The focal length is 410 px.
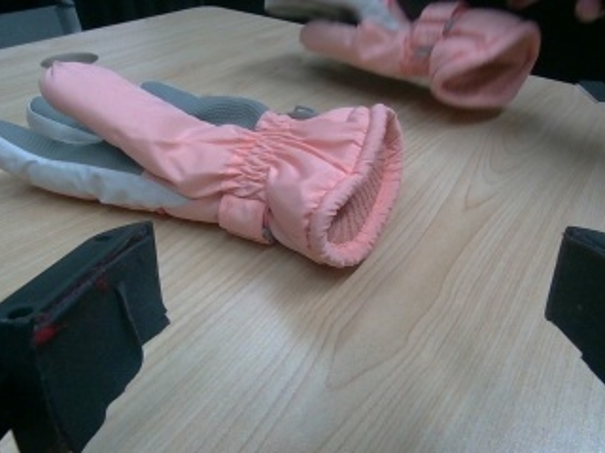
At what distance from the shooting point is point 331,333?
15.6cm

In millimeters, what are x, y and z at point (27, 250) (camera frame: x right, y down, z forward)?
(-126, 11, 191)

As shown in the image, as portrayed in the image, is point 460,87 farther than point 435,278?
Yes

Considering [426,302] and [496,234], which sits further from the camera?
[496,234]

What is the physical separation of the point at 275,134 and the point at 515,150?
17.1cm

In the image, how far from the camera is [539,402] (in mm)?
133

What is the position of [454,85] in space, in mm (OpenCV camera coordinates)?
(107, -99, 283)

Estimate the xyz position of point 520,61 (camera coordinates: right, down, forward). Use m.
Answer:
(0.150, -0.113, 0.275)

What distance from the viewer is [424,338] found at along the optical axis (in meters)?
0.154

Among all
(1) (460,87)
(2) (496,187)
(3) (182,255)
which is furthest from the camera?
(1) (460,87)

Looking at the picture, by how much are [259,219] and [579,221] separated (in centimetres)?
16.5

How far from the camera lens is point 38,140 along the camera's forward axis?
215 millimetres

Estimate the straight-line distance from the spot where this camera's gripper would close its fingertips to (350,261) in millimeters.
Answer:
59

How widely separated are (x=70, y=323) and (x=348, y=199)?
0.111 m

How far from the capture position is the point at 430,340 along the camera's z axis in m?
0.153

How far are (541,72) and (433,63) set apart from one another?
181mm

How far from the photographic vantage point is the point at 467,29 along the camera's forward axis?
26.9 centimetres

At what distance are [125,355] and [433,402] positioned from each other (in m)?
0.100

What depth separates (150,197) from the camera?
0.198 m

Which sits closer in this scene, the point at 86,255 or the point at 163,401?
the point at 86,255

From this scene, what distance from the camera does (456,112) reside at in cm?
31.1

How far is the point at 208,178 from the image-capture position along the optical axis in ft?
0.596

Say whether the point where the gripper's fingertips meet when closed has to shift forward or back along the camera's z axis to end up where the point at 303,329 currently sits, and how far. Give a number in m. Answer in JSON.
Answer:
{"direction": "forward", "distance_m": 0.044}

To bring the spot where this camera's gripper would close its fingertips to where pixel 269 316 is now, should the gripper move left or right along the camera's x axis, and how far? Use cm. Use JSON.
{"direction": "left", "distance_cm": 2.6}

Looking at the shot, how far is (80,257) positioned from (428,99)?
312 mm

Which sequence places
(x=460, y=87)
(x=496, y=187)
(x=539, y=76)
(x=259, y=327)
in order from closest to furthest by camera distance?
(x=259, y=327), (x=496, y=187), (x=460, y=87), (x=539, y=76)

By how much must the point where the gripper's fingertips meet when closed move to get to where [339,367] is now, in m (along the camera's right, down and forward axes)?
(0.000, 0.042, 0.032)
